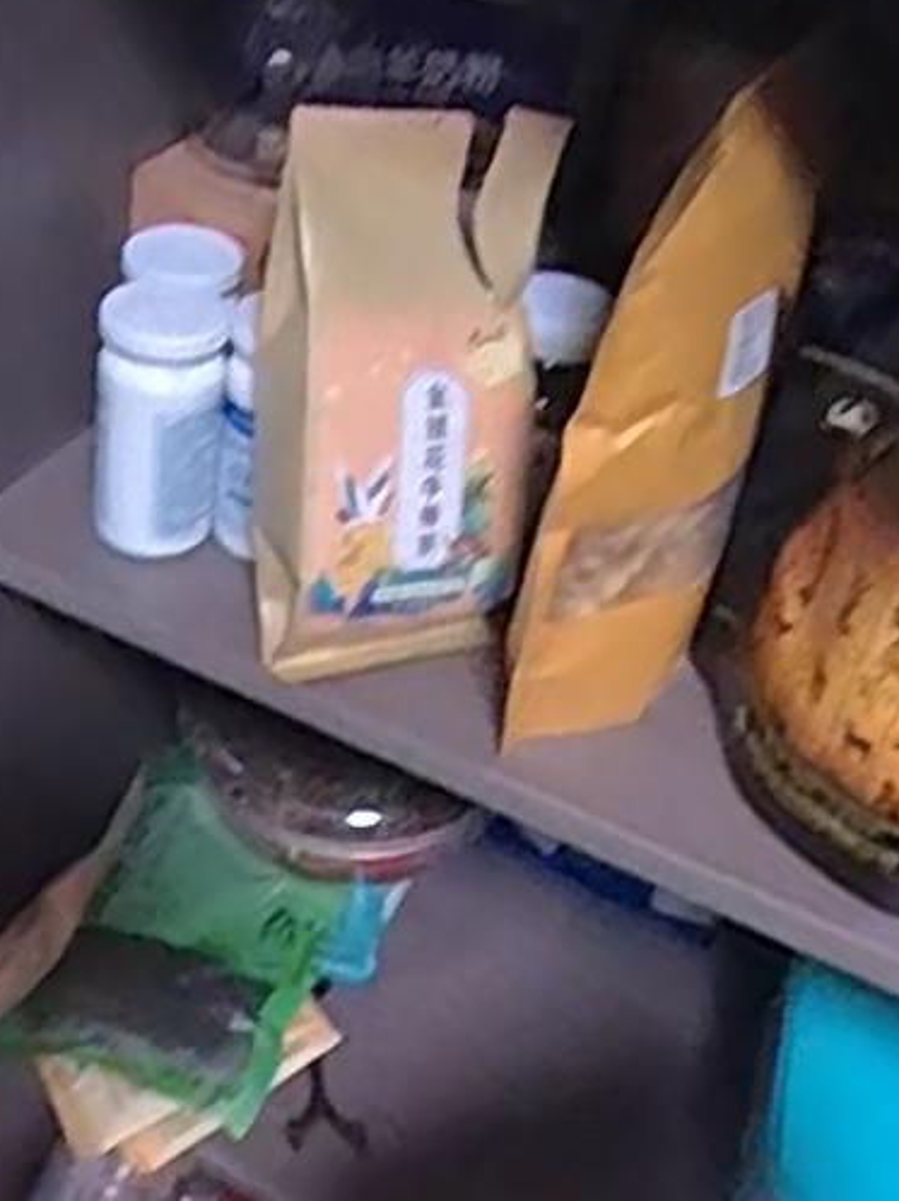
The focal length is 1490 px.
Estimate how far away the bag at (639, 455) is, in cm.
50.7
